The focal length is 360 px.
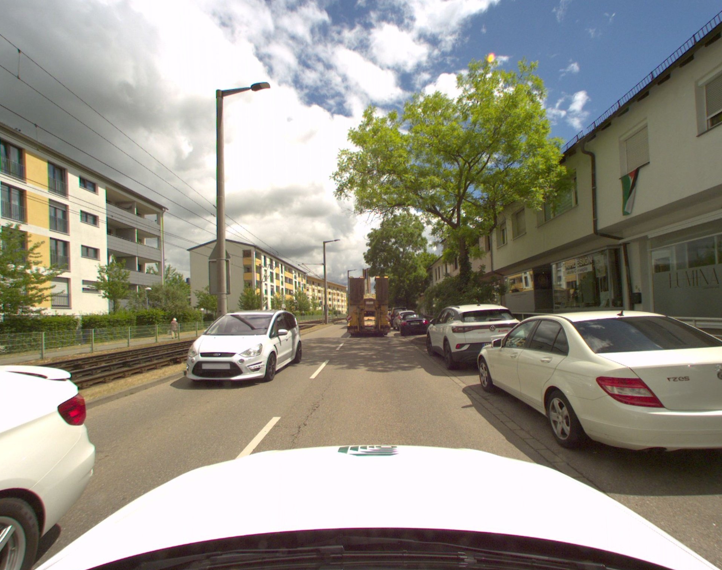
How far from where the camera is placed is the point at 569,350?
12.7 feet

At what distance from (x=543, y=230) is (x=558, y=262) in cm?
158

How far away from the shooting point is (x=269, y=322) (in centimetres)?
949

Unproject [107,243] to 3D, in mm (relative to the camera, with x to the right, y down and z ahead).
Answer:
(-21920, -3443, 31670)

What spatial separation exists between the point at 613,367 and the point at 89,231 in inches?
1423

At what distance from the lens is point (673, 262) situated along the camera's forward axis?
34.2ft

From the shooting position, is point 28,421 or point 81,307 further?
point 81,307

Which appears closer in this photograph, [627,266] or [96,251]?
[627,266]

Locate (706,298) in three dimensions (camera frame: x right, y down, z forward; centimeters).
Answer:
(839, 33, 877)

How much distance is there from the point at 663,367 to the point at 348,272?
6934 cm

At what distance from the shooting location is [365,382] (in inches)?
299

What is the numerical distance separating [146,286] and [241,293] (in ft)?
105

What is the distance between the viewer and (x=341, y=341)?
1769 cm

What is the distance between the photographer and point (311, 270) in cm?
4294

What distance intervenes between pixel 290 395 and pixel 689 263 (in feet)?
37.9

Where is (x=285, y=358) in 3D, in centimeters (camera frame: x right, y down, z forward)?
(-200, 194, 946)

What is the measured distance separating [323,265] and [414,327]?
75.1 feet

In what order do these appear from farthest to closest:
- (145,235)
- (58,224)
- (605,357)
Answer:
(145,235) → (58,224) → (605,357)

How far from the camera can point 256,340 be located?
7857 mm

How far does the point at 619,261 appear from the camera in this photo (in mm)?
12486

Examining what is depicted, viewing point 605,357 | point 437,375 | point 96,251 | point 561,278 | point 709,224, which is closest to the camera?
point 605,357

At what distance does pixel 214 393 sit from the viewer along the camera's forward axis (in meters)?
6.84

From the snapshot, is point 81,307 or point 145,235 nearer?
point 81,307
